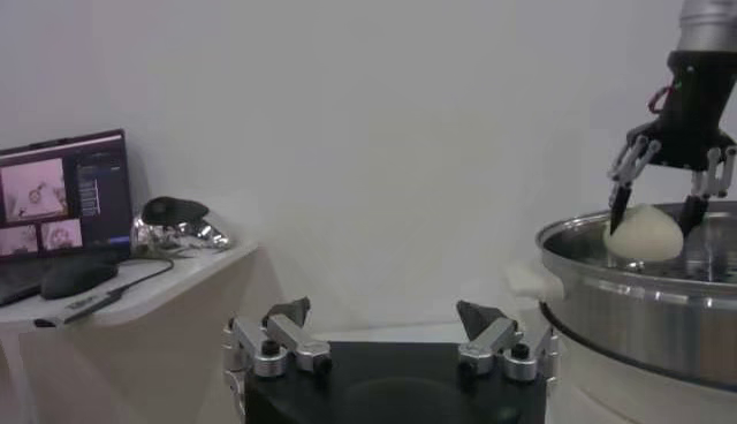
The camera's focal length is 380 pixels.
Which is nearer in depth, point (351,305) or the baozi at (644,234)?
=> the baozi at (644,234)
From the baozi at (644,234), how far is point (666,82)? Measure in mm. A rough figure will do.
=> 362 mm
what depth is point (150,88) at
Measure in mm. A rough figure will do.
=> 757 mm
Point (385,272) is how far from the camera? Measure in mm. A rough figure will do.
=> 735 mm
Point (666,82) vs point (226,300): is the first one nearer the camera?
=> yes
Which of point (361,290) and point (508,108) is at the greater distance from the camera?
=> point (361,290)
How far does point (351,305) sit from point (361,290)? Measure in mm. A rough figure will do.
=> 38 mm
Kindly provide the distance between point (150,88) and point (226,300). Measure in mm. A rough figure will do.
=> 460 mm
